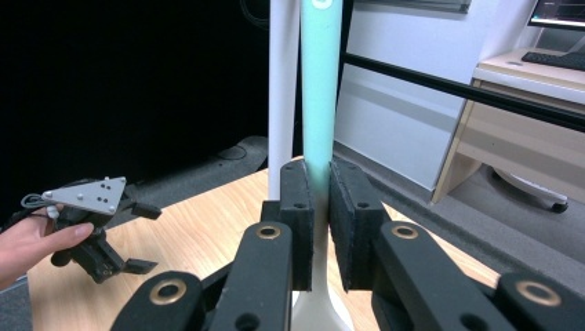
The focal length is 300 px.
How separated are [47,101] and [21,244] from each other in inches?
42.43

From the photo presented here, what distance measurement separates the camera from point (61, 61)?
111.5cm

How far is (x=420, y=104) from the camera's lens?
144.8cm

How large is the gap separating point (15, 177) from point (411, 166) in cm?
179.8

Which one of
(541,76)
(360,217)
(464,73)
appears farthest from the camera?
(464,73)

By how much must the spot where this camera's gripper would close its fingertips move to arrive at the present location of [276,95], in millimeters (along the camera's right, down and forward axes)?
(-19, -54, 93)

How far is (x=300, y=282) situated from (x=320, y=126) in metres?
0.045

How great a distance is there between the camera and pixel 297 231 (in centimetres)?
7.7

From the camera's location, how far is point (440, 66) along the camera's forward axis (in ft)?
4.403

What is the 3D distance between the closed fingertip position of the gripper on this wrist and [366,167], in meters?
1.776

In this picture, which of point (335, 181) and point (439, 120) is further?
point (439, 120)

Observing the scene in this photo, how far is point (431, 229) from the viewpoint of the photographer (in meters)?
1.411

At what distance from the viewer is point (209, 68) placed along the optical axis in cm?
152.9

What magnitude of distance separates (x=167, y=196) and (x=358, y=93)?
1182 mm

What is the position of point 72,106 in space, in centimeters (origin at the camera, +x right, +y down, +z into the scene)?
(-89.4, -23.8, 121.2)

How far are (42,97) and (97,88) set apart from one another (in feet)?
0.613

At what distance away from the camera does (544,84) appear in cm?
106.8

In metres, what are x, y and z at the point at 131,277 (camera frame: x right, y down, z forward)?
(-0.248, 0.175, 0.461)

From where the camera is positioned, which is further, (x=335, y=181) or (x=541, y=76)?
(x=541, y=76)

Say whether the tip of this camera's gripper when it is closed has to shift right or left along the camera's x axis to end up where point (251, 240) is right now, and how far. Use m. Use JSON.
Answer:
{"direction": "left", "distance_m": 0.018}

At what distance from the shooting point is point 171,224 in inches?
22.13

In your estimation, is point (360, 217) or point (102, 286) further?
point (102, 286)

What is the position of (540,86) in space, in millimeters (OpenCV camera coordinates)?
(899, -286, 1078)

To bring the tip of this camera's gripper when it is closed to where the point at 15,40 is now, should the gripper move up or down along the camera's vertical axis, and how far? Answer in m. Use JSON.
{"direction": "up", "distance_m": 0.427}

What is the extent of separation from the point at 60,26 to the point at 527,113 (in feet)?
5.223

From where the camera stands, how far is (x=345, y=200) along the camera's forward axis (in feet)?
0.264

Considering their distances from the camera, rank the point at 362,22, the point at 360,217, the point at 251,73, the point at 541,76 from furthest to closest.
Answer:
the point at 251,73 > the point at 362,22 > the point at 541,76 > the point at 360,217
